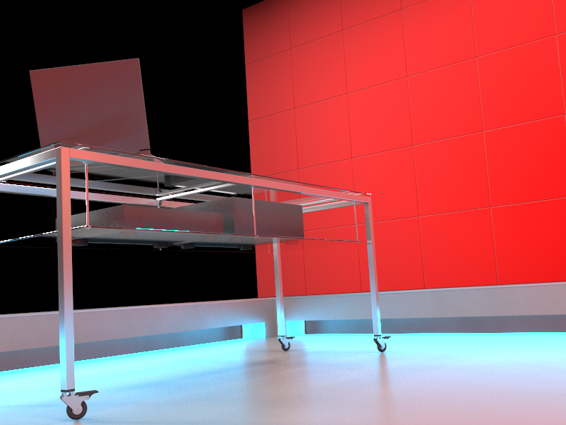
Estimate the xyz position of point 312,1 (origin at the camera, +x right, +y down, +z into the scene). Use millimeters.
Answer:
(233, -1678, 5084)

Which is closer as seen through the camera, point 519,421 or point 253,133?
point 519,421

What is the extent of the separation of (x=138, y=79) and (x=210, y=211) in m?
0.68

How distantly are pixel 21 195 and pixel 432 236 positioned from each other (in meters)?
2.64

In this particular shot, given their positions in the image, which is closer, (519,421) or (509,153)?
(519,421)

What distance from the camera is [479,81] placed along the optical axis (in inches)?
165

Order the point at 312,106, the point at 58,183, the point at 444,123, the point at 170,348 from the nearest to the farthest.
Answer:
the point at 58,183 < the point at 170,348 < the point at 444,123 < the point at 312,106

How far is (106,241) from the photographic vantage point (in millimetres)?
2037

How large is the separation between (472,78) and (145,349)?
2.70 metres

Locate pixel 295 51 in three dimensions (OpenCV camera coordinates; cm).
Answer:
(10, -131, 516)

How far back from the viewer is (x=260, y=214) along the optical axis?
7.96 ft

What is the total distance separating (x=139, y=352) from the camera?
11.3 feet

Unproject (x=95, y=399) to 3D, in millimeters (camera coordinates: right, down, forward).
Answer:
(-549, 547, 1834)

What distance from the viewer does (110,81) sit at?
6.06 ft

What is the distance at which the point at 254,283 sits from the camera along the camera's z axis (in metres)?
5.22

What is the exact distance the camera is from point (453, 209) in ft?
13.9

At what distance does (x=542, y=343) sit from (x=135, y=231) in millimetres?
1876

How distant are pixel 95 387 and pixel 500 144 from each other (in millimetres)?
3009

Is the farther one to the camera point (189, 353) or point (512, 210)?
point (512, 210)

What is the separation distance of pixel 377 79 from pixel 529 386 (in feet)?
10.9

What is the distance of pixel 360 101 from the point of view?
4749 millimetres

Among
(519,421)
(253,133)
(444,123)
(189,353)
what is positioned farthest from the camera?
(253,133)

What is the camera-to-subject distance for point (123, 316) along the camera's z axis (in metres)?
3.16
